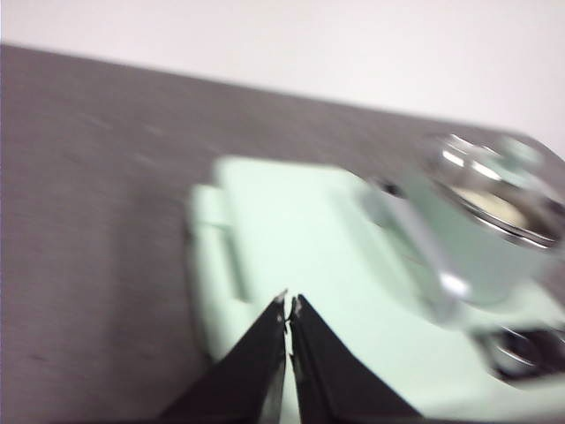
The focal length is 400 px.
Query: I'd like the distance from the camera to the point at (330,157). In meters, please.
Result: I'd say 0.640 m.
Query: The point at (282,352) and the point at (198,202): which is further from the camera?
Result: the point at (198,202)
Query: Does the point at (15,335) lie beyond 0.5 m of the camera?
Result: No
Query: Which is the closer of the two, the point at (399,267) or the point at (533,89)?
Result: Looks like the point at (399,267).
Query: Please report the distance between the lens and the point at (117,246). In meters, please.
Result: The depth is 0.382 m.
